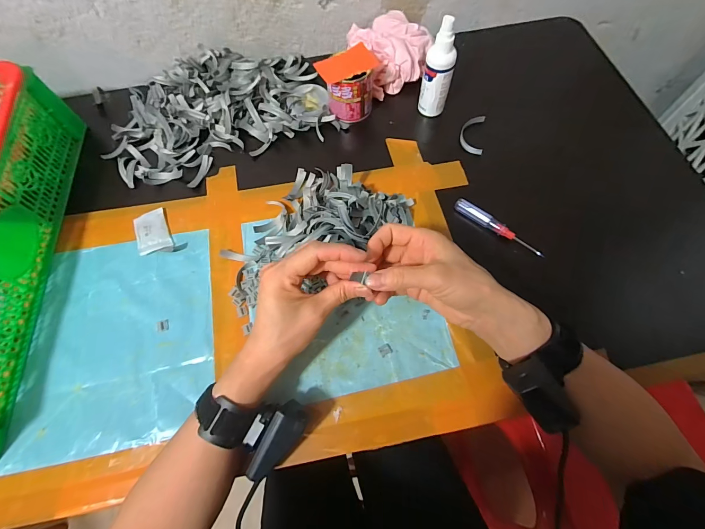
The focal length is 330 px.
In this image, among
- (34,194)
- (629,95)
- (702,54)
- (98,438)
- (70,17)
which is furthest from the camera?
(702,54)

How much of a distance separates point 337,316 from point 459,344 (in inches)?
5.51

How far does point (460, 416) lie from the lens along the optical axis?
344mm

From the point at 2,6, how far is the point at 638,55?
1127mm

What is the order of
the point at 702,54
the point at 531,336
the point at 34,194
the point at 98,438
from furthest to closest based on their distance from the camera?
the point at 702,54, the point at 34,194, the point at 98,438, the point at 531,336

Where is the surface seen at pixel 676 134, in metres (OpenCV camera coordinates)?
(0.690, -0.277, 0.712)

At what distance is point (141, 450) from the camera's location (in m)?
0.334

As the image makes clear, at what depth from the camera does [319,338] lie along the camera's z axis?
0.382 metres

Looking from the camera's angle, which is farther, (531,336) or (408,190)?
(408,190)

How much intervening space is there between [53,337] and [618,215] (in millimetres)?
771

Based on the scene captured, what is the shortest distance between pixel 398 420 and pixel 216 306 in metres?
0.239

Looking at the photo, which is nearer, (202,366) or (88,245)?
(202,366)

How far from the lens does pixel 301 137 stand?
20.37 inches

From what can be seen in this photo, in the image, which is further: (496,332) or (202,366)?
(202,366)

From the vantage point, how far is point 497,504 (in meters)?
0.777

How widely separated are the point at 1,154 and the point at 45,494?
36.7cm

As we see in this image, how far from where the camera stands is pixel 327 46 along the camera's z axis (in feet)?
1.870

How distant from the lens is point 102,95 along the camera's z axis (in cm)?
55.6

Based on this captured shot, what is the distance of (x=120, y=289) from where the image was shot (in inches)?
16.04

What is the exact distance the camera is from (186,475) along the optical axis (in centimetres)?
27.6

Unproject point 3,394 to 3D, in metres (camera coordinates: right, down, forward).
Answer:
(-0.371, 0.138, 0.355)

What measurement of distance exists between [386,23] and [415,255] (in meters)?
0.424

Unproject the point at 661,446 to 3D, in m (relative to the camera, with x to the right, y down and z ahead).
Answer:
(0.271, 0.159, 0.293)
